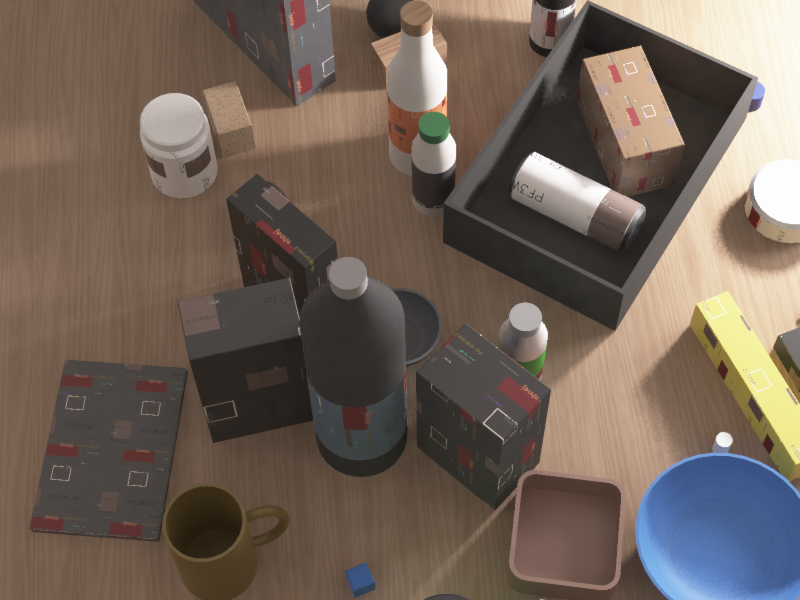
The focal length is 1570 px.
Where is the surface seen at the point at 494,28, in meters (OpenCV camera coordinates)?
(0.105, -0.303, 1.750)

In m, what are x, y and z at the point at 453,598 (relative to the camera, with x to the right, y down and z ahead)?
(0.045, 0.251, 1.319)

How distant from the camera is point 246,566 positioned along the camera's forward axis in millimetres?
1401

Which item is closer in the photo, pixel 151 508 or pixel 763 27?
pixel 151 508

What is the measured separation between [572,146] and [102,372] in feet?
1.790

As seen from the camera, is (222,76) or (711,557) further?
(222,76)

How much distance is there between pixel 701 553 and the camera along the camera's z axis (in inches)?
56.87

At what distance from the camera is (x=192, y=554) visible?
1.451 metres

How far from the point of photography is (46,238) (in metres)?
1.625

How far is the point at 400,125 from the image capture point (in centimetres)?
158.4

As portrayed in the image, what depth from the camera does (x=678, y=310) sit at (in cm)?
157.3

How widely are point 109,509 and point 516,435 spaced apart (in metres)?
0.397

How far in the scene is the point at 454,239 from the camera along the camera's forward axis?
1.596 meters

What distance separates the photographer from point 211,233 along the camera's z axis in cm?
162.5

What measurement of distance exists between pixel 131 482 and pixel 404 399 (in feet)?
0.913

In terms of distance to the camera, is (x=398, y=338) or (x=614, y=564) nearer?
(x=398, y=338)

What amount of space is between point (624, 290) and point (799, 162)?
0.867ft
